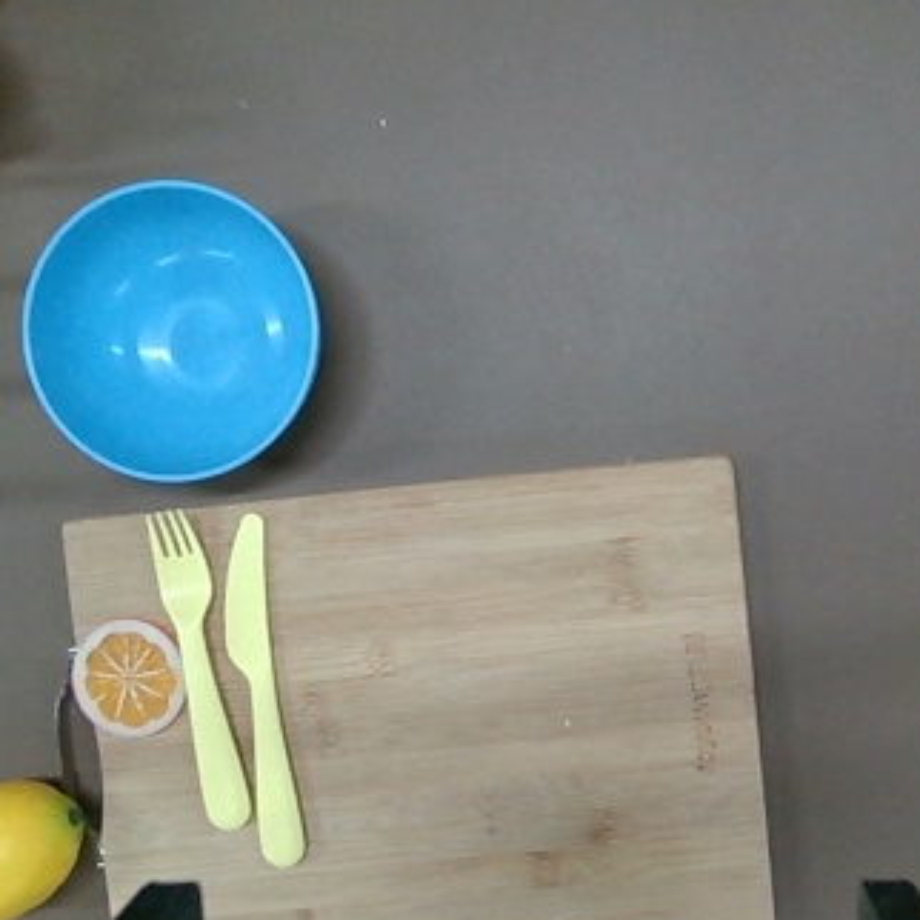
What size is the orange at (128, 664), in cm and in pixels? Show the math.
Physical size: about 5.6 cm
Opposite edges: (128, 621), (128, 735)
Size in the image = 735 - 621 = 114 px
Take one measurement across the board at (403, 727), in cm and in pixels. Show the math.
Physical size: about 32.1 cm
Opposite edges: (101, 755), (753, 695)
Size in the image = sqrt((753 - 101)^2 + (755 - 695)^2) = 655 px
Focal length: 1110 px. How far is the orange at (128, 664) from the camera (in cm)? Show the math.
Depth = focal length * physical size / size in the image = 1110 * 5.6 / 114 = 54.5 cm
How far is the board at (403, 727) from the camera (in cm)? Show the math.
Depth = focal length * physical size / size in the image = 1110 * 32.1 / 655 = 54.4 cm
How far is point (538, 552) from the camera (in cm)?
53.4
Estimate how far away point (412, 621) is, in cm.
53.6
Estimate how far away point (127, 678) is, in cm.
53.7
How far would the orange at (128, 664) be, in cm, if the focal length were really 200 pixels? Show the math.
Depth = focal length * physical size / size in the image = 200 * 5.6 / 114 = 9.8 cm
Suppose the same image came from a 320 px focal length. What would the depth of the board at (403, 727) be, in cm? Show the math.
Depth = focal length * physical size / size in the image = 320 * 32.1 / 655 = 15.7 cm
